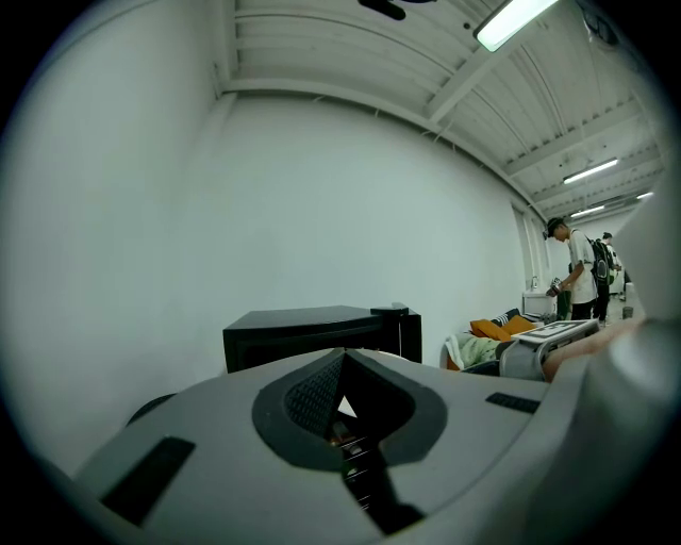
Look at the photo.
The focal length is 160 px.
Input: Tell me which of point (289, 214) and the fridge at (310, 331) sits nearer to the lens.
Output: fridge at (310, 331)
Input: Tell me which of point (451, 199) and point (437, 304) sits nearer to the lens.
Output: point (437, 304)
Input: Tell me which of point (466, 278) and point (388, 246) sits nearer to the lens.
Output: point (388, 246)
